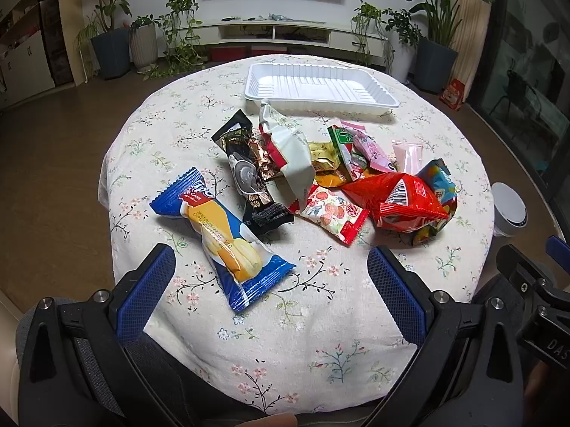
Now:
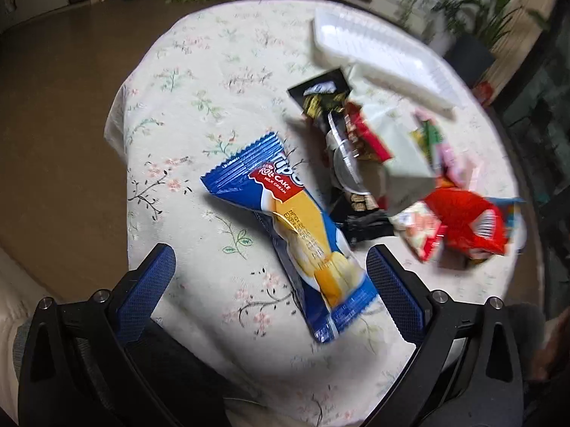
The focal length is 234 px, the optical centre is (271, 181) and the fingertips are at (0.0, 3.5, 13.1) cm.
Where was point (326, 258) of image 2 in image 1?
[226, 241]
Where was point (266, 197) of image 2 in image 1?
[183, 206]
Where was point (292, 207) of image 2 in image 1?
[200, 210]
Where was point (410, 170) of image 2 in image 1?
[297, 168]
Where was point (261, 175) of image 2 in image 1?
[183, 194]
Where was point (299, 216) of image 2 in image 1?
[205, 214]
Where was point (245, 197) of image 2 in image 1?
[173, 209]
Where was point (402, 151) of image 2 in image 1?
[295, 156]
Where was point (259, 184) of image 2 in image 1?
[180, 200]
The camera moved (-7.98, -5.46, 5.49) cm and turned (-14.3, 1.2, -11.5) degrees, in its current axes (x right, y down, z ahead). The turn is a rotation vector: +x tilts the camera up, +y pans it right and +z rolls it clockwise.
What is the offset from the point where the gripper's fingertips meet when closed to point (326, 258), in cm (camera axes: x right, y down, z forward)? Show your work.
Same point in image 1: (226, 241)
Lens distortion: small
With the camera's turn undone = (226, 241) rotated by (14.3, -1.2, 11.5) degrees = (217, 172)
Shift in x = 217 - 326 = -109 px
Pixels from centre = 217 - 271 = -54 px
Depth = (focal length · move right - pixels from centre · move ahead) / shift = (234 · (-7.98) - (-54) · 5.49) / (-109) = (-1867.32 - (-296.46)) / (-109) = -1570.86 / (-109) = 14.4 cm
Right of the camera ≈ 3.6 cm
Down from the camera ≈ 5.0 cm
Offset = (right, down, depth) - fingertips = (3.6, 5.0, 14.4) - (0.0, 3.5, 13.1) = (3.6, 1.5, 1.3) cm
Is that point where the fingertips would close? no
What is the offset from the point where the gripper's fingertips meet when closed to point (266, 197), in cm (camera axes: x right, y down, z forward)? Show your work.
Same point in image 1: (183, 206)
Lens distortion: too large to triangulate
Depth ≈ 14.7 cm
Right of the camera = (x - centre x) · depth / focal length = (266 - 271) · 14.7 / 234 = -0.3 cm
Down from the camera = (y - centre y) · depth / focal length = (197 - 181) · 14.7 / 234 = 1.0 cm
Offset = (right, down, depth) - fingertips = (-0.3, 1.0, 14.7) - (0.0, 3.5, 13.1) = (-0.3, -2.5, 1.6) cm
Is that point where the fingertips would close? no
